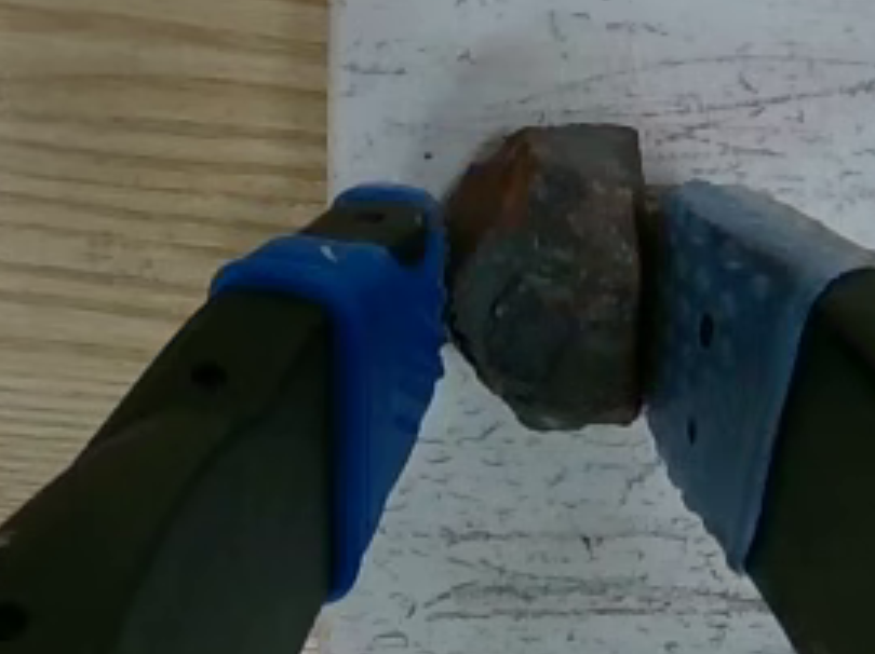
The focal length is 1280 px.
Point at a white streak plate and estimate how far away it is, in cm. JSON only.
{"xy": [562, 577], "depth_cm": 13.9}
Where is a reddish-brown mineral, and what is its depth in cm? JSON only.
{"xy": [552, 276], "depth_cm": 12.8}
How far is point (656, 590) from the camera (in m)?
0.14
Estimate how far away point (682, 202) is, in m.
0.12
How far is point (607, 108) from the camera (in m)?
0.12
